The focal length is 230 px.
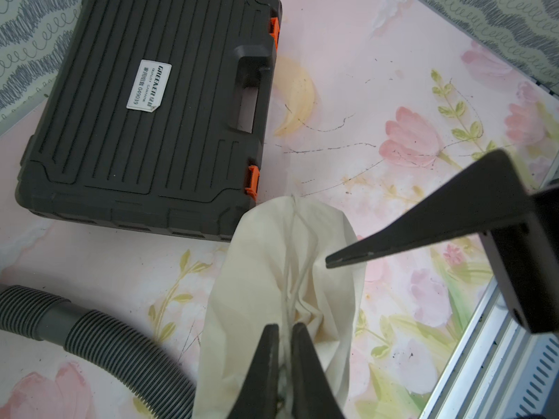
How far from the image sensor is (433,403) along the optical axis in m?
0.317

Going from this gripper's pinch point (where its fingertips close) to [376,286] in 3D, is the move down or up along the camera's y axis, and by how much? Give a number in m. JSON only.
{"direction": "down", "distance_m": 0.057}

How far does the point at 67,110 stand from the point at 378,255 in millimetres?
386

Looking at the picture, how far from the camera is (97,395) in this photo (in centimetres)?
30.7

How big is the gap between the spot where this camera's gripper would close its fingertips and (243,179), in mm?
212

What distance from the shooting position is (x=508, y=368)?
32.7cm

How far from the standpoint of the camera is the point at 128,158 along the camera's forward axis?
28.6cm

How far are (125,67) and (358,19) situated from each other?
16.07 inches

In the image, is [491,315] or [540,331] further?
[491,315]

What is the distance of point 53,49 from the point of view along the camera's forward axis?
0.379m

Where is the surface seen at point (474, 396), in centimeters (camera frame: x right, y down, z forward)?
(26.7, 24.0, 32.0)

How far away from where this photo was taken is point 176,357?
12.50 inches

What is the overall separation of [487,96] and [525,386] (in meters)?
0.432

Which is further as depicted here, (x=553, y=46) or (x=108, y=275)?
(x=553, y=46)

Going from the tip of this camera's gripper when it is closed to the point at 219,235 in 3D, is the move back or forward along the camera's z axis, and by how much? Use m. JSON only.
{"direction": "forward", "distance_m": 0.189}

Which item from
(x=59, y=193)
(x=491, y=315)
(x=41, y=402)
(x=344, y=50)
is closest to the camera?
(x=59, y=193)

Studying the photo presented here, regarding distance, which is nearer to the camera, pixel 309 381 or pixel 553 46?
pixel 309 381

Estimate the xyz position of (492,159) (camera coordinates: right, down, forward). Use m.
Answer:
(0.068, -0.015, 0.074)

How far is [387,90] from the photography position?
40.9 centimetres

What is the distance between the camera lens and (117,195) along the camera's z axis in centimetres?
27.7

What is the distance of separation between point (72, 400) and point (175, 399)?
0.476 ft

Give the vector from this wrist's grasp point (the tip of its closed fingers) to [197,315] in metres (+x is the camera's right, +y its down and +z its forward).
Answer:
(-0.115, 0.087, 0.232)

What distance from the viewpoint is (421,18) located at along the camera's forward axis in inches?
17.44

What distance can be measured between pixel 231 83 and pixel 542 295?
340 mm

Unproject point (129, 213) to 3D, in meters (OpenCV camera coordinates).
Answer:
(-0.173, 0.004, 0.277)

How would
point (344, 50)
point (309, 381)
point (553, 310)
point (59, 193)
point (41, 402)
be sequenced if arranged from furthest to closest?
point (344, 50) > point (41, 402) > point (59, 193) > point (553, 310) > point (309, 381)

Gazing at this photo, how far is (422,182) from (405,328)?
212 mm
